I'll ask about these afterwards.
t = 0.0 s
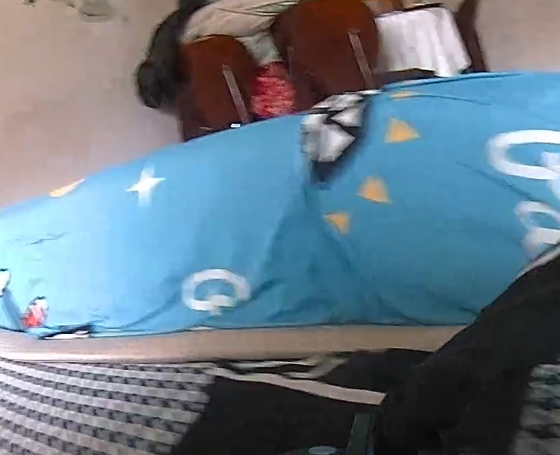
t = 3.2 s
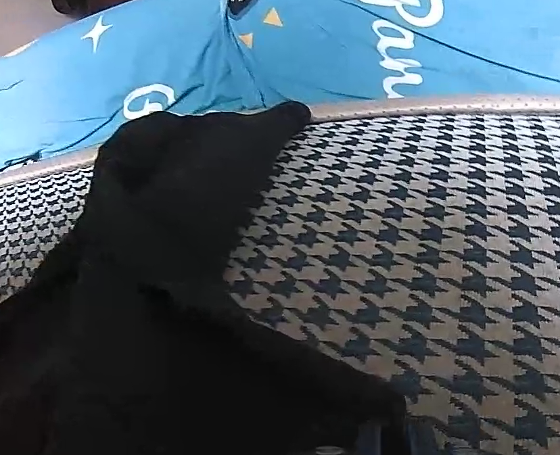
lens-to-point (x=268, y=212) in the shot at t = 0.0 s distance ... 40.0 centimetres.
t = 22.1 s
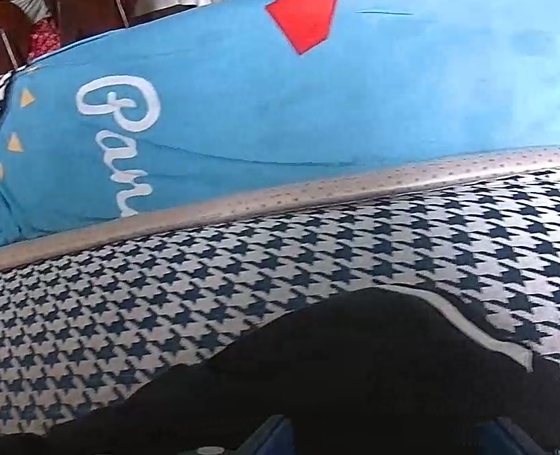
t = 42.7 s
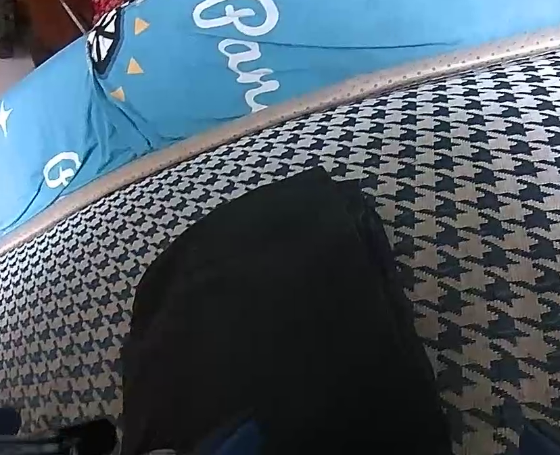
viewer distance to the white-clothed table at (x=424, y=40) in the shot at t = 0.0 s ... 170.2 centimetres.
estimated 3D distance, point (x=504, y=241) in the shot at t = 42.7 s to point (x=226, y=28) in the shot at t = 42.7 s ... 35.3 centimetres.
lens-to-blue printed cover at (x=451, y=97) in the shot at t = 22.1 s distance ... 37.5 centimetres.
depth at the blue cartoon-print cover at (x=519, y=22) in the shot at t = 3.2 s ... 41.4 centimetres.
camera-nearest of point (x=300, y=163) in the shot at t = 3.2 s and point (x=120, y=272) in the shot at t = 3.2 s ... Point (x=120, y=272) in the shot at t = 3.2 s.
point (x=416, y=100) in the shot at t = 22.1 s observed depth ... 38.1 centimetres.
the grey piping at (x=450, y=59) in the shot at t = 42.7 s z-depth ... 40.6 centimetres.
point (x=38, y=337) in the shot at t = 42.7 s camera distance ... 41.5 centimetres.
